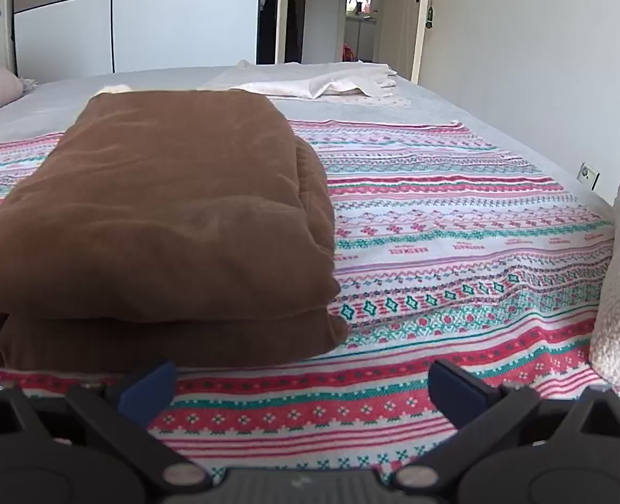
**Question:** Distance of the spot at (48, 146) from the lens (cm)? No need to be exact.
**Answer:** 62 centimetres

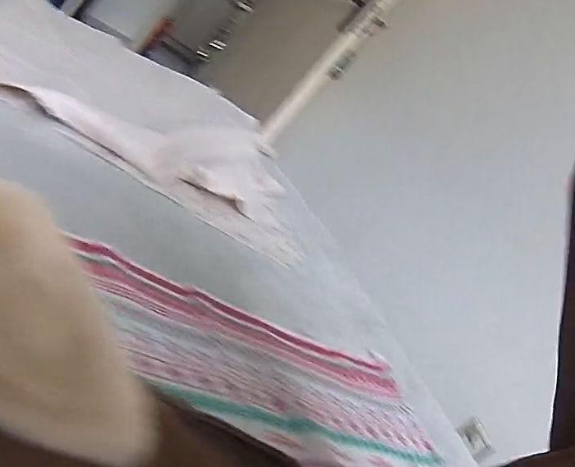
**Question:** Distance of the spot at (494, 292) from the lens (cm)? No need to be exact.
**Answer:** 151 centimetres

